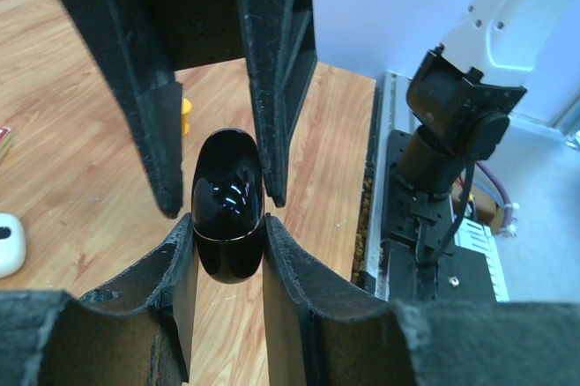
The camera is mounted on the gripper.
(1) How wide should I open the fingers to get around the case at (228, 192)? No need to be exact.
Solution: 2 centimeters
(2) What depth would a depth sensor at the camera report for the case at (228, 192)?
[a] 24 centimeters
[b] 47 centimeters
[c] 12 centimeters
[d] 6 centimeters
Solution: c
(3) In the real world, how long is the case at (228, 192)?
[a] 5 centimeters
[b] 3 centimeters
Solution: a
